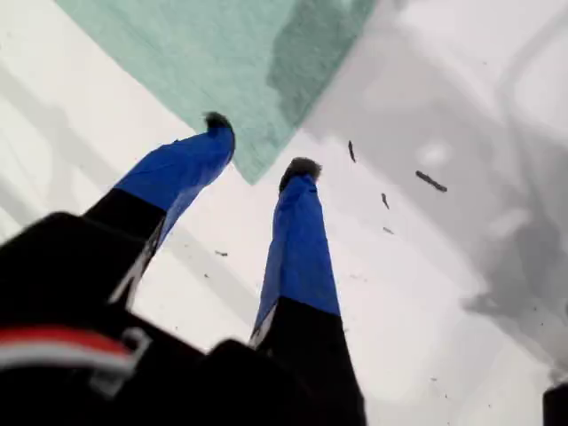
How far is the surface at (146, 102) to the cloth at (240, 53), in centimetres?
9.3 cm
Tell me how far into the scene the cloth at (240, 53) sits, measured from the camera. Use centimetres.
23.4 cm
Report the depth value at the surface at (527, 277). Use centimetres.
20.4 cm
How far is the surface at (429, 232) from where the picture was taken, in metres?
0.221 m
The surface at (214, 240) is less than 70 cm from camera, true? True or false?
true
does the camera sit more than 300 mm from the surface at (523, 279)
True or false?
false
